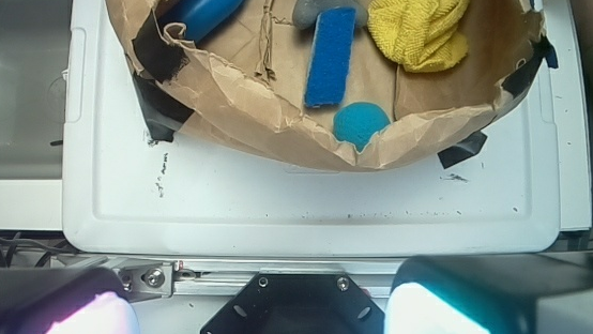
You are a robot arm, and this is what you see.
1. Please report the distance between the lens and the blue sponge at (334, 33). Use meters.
0.246 meters
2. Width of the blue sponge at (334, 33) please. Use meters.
0.027 meters
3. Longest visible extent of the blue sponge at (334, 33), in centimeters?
6.7 centimeters
